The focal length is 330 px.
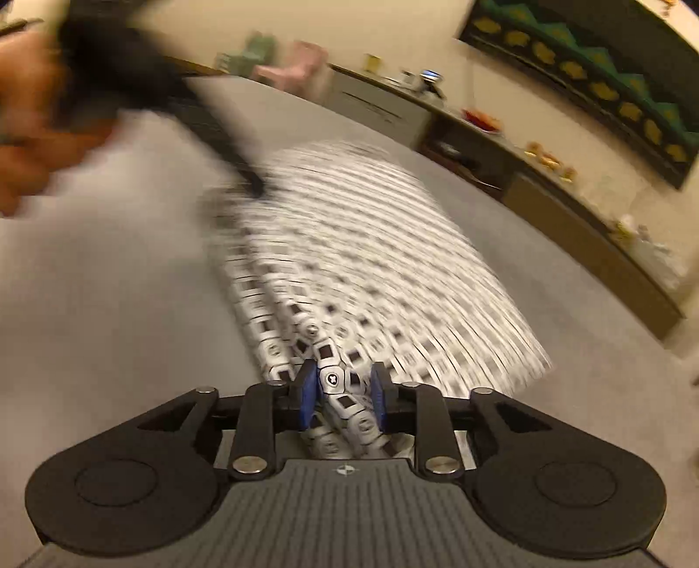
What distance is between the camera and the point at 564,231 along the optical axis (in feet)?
3.964

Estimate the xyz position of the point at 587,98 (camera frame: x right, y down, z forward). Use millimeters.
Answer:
(1124, -929, 1024)

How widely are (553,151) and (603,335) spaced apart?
56.97 inches

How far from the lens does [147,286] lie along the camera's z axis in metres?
0.198

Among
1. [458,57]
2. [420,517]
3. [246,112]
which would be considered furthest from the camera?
[458,57]

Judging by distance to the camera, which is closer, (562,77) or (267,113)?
(267,113)

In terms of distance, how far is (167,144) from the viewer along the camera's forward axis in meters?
0.353

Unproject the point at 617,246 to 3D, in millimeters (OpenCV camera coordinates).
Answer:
(1181, -212, 1079)

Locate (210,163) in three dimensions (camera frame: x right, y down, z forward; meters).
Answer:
(-0.168, -0.156, 0.341)

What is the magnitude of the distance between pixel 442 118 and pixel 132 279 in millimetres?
1609

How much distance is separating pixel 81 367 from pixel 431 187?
1.580ft

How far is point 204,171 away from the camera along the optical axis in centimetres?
32.6

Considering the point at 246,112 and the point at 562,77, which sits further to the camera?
the point at 562,77

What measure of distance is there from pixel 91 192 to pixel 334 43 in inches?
80.93

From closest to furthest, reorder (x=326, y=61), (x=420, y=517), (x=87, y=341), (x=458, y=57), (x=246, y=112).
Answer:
(x=420, y=517)
(x=87, y=341)
(x=246, y=112)
(x=458, y=57)
(x=326, y=61)

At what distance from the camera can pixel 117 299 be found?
18.3cm

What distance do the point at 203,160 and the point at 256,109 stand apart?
25.7cm

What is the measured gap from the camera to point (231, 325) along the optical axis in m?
0.198

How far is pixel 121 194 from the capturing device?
259mm

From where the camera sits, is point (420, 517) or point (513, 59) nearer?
point (420, 517)

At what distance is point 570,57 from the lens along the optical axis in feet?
3.138

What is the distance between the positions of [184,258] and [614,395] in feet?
1.511

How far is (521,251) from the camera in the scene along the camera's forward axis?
42.4 cm
